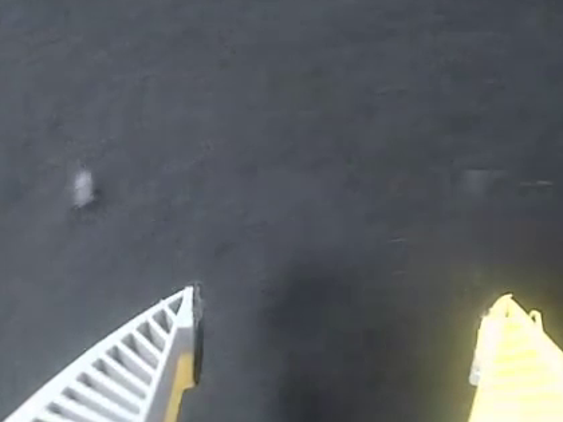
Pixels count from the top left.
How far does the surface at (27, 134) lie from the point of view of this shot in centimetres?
19.1cm
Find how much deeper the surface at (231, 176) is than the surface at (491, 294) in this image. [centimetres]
2.3cm
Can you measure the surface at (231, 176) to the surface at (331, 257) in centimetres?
3.7cm
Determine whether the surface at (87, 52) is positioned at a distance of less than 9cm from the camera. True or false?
false
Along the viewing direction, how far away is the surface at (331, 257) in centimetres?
15.7cm
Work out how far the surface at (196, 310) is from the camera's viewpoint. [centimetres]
12.4cm
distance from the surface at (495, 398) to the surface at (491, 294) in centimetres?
5.3cm
